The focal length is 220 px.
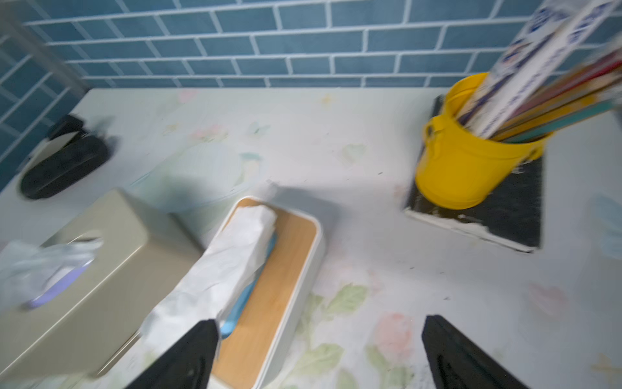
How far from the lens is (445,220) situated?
11.29 inches

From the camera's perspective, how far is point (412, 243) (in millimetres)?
297

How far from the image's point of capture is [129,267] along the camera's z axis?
22.5 cm

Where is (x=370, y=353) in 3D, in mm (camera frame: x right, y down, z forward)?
(64, 161, 248)

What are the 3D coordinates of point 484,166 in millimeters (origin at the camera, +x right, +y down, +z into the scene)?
(176, -33, 225)

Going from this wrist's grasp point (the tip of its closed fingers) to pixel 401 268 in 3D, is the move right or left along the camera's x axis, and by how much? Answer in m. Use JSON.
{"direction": "right", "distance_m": 0.114}

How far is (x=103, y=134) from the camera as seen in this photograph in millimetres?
512

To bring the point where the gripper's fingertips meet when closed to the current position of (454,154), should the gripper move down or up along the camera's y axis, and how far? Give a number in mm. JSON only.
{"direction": "up", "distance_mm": 97}

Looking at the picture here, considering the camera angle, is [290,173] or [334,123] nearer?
[290,173]

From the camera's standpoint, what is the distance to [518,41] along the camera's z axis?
0.673 feet

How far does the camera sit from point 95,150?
439 mm

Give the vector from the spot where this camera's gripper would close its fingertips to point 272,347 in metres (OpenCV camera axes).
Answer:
(-0.040, 0.081, 0.116)

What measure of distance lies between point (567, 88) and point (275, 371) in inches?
13.98

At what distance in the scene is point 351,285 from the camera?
28.3 cm

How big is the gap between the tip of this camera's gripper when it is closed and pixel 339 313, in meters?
0.195

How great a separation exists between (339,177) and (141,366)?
0.357 m

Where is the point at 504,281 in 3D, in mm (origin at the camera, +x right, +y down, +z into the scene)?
(229, 89, 261)

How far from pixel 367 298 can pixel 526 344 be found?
0.167 meters

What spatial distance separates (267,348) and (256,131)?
35.4 cm

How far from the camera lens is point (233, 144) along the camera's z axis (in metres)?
0.431

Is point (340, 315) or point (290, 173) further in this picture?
point (290, 173)

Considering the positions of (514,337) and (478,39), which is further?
(478,39)

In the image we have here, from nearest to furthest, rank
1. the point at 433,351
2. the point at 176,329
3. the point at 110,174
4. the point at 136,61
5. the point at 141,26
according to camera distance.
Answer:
the point at 433,351 < the point at 176,329 < the point at 110,174 < the point at 141,26 < the point at 136,61

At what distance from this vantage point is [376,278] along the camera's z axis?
0.926 feet

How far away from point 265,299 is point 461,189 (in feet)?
0.833

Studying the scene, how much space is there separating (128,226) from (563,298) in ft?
1.607

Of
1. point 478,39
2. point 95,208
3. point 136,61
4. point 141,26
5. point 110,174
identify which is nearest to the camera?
point 95,208
